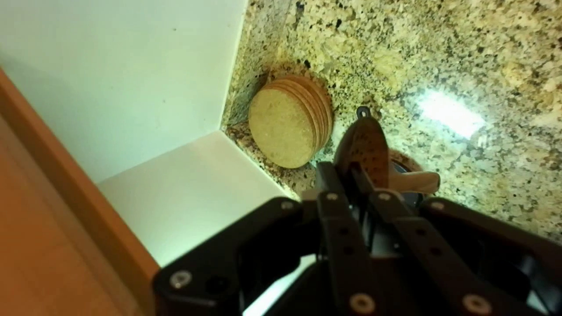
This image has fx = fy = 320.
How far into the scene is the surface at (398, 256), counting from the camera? 3.8 inches
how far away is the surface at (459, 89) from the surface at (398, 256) 18.9 inches
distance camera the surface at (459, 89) 19.4 inches
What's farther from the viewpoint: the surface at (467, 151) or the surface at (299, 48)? the surface at (299, 48)
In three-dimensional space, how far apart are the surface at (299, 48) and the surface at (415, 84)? 9.5 inches
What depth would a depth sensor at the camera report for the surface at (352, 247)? 3.5 inches
